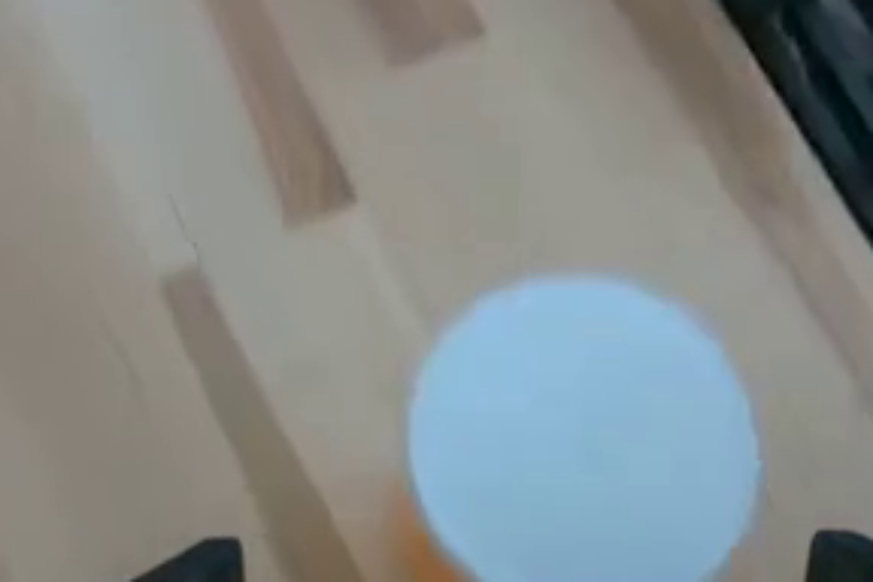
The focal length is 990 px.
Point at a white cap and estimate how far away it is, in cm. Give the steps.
Location: (580, 416)
Endpoints: (410, 448), (756, 448)
Size in pixels = 756 − 410 = 346 px
Physical size ≈ 4.4 cm
Depth = focal length × physical size / size in pixels = 990 × 4.4 / 346 = 12.6 cm
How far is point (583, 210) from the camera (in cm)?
20.8
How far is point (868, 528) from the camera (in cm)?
19.7
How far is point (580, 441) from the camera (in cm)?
12.4
